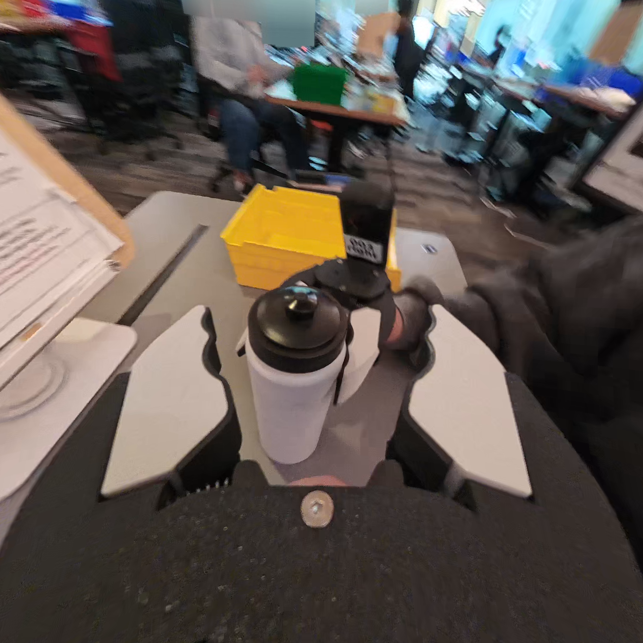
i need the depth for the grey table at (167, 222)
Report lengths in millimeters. 603 millimeters
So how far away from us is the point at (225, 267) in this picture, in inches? 21 inches
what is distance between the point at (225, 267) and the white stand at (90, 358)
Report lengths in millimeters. 255 millimeters
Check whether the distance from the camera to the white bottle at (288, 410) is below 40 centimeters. yes
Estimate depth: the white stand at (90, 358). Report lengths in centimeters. 36 centimeters
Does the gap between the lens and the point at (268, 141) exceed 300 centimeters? no
